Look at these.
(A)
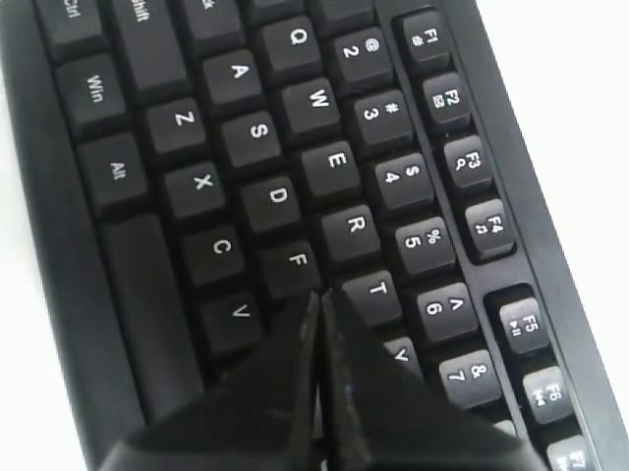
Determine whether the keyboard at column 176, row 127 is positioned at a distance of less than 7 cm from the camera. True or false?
false
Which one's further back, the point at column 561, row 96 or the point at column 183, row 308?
point at column 561, row 96
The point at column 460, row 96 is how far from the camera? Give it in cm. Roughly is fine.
14
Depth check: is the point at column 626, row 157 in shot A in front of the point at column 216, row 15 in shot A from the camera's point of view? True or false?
false
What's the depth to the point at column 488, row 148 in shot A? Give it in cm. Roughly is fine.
14
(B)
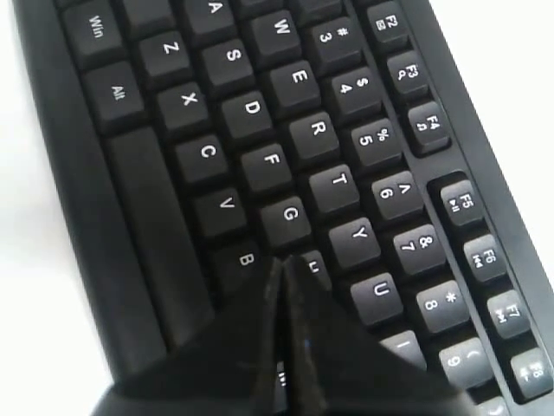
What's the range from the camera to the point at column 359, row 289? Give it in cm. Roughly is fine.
14
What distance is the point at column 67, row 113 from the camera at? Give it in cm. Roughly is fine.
14
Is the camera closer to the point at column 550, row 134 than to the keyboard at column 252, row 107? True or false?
false
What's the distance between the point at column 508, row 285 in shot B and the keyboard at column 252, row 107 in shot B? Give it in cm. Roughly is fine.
10
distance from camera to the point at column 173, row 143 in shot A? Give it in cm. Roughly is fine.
13
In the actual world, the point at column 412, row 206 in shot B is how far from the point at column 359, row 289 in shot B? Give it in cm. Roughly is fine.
3
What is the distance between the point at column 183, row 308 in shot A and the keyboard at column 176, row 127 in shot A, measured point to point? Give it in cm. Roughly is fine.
5
